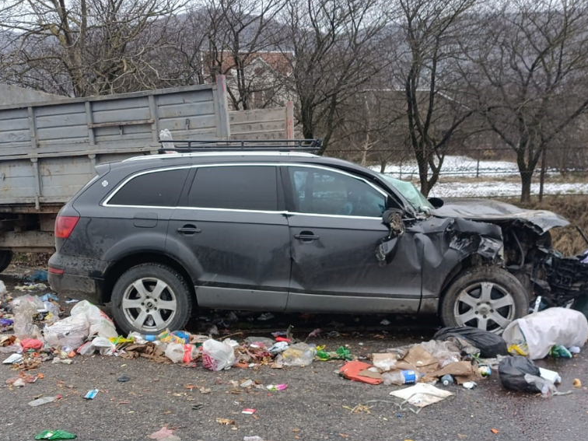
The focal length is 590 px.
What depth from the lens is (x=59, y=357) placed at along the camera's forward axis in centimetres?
510

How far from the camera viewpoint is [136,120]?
24.4 feet

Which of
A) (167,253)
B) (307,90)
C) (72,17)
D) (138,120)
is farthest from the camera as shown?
(307,90)

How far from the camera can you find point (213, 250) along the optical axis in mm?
5415

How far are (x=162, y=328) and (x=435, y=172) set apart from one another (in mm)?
15106

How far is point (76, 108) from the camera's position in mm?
7554

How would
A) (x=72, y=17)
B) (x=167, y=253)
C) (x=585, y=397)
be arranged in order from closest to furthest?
(x=585, y=397) → (x=167, y=253) → (x=72, y=17)

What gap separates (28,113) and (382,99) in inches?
514

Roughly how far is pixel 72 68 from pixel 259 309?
378 inches

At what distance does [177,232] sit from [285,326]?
162cm

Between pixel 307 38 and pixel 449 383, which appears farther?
pixel 307 38

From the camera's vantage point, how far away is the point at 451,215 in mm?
6077

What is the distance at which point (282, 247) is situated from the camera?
5407 mm

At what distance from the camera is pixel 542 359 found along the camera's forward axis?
537 cm

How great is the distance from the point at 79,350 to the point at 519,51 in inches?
679

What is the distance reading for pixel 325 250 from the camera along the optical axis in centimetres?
541

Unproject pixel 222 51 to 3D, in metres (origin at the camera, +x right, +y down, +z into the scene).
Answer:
(-1.96, -4.64, 16.06)

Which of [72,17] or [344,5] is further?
[344,5]

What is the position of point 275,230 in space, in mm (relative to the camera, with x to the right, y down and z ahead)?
(-173, 92, 5426)

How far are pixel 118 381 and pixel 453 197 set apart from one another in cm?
1586

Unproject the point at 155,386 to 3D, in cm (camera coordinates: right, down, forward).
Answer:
(-108, 128, 451)

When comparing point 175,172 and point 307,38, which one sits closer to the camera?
point 175,172

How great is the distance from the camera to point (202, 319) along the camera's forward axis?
6.43 metres
